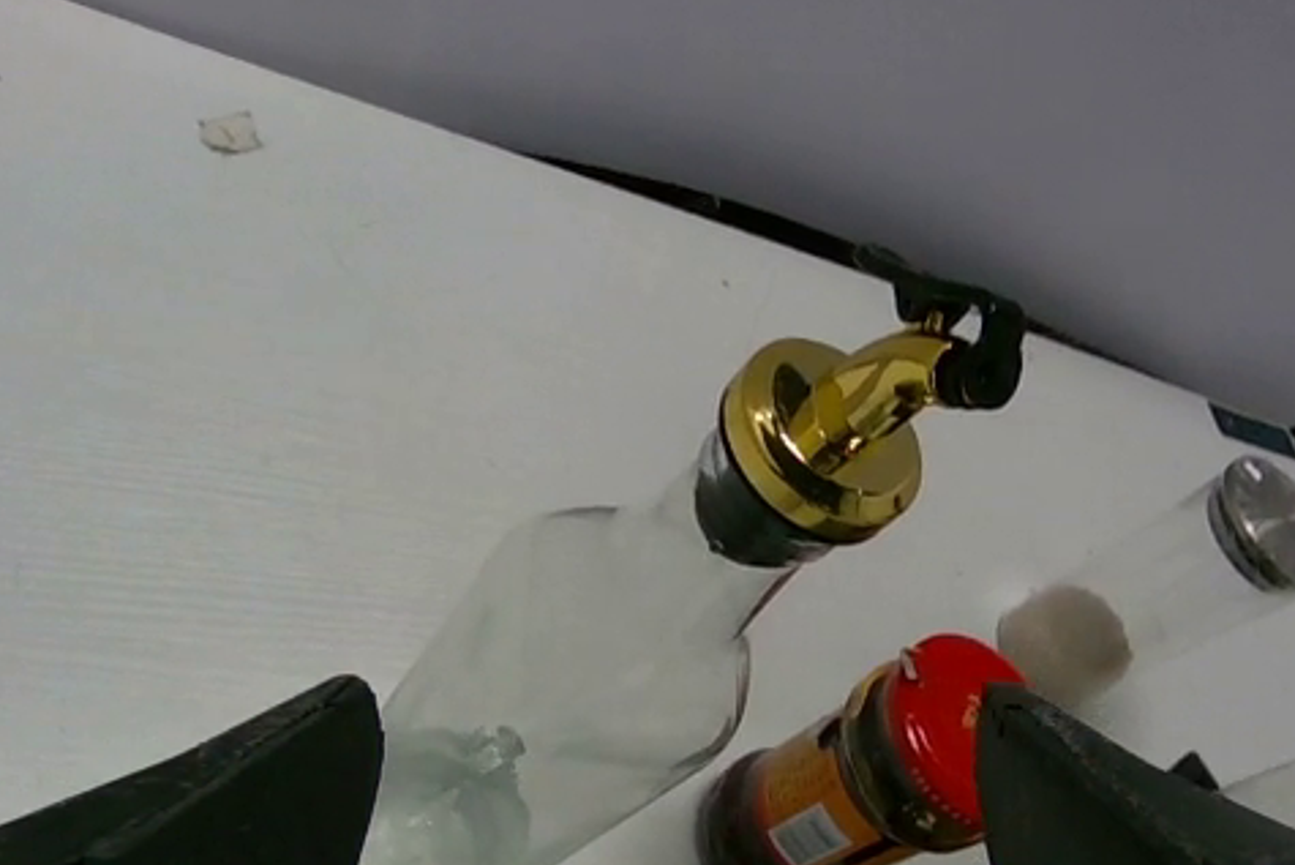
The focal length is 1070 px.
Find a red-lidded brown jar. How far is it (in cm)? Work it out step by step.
Pixel: (873, 789)
Edges: (826, 719), (914, 854)
Span in pixels = √((914 - 826)² + (854 - 719)²) = 161 px
Physical span ≈ 5.2 cm
Distance from the camera = focal length · physical span / span in pixels = 1070 · 5.2 / 161 = 34.6 cm
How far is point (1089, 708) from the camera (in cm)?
58.2
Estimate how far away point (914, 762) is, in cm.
32.5
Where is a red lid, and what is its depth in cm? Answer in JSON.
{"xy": [944, 669], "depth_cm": 34.5}
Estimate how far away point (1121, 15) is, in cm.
57.9
